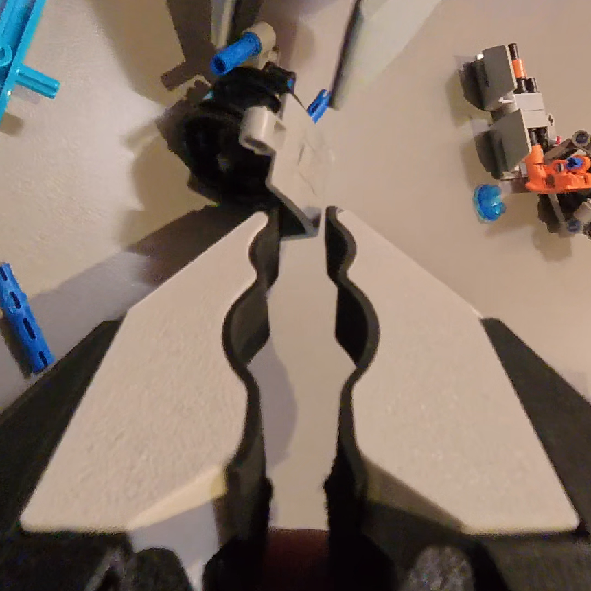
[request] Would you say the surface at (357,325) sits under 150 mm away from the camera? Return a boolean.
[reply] true
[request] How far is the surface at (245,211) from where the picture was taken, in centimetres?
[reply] 16.3 cm
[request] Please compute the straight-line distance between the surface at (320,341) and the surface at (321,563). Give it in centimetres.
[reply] 6.4 cm
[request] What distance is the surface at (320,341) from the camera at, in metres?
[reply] 0.174 m
